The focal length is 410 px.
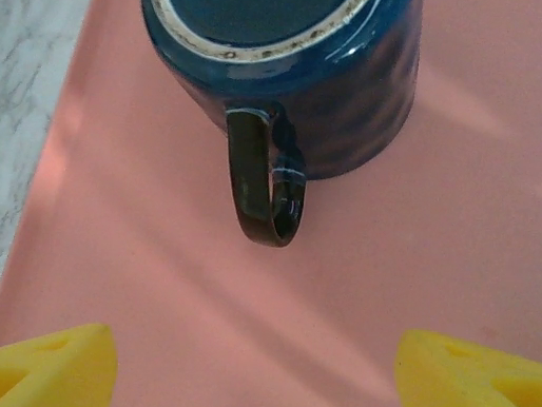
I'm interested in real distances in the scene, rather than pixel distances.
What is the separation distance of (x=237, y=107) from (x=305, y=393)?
120 mm

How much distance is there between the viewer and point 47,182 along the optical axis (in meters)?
0.218

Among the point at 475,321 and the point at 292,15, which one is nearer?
the point at 292,15

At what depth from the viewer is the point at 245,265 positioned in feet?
0.611

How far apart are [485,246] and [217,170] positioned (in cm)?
12.0

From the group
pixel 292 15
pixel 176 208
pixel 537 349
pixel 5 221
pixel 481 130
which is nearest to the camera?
pixel 292 15

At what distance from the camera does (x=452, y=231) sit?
167 millimetres

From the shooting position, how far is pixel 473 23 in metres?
0.182

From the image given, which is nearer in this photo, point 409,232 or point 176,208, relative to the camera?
point 409,232

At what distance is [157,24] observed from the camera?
0.119 metres

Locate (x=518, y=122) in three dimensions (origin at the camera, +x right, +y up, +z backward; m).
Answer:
(0.098, 0.032, -0.169)

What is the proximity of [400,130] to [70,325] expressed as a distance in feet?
0.604

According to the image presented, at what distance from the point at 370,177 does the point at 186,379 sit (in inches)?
4.79

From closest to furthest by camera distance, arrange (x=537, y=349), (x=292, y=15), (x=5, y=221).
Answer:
(x=292, y=15) → (x=537, y=349) → (x=5, y=221)

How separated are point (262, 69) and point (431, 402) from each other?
8.5 centimetres

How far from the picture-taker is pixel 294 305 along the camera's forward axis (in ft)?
0.580

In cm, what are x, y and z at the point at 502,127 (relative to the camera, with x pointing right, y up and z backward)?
(9.3, 3.1, -17.0)

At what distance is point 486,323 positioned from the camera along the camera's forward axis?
0.516ft

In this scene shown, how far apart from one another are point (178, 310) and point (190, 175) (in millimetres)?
65

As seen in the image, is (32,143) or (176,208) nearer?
(176,208)

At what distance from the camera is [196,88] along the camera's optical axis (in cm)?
11.9

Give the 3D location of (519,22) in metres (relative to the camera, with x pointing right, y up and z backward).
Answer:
(0.102, 0.075, -0.177)

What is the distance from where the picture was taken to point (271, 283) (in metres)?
0.181
